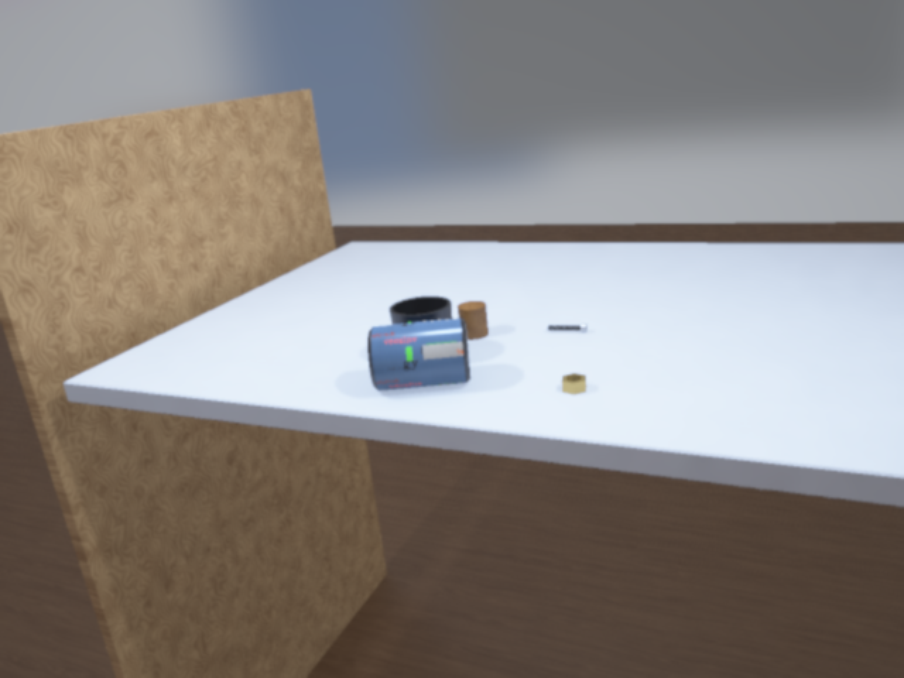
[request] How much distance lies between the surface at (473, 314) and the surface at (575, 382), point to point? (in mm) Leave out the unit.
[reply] 220
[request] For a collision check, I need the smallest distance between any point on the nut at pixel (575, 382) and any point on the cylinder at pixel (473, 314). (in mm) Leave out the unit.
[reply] 194
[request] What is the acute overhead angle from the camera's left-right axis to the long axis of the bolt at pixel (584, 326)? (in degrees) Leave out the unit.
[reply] 18
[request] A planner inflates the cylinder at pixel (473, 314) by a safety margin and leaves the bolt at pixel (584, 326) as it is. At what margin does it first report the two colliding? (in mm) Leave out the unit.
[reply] 78
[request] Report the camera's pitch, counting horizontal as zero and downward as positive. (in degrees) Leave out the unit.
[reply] 20
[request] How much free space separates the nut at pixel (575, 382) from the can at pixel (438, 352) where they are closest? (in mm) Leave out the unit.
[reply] 102
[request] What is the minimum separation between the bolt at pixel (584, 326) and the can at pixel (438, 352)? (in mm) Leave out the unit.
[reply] 145
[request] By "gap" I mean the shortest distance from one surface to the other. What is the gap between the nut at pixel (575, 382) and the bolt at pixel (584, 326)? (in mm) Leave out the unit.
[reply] 155
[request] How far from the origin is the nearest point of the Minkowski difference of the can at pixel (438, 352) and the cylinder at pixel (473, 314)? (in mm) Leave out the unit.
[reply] 94
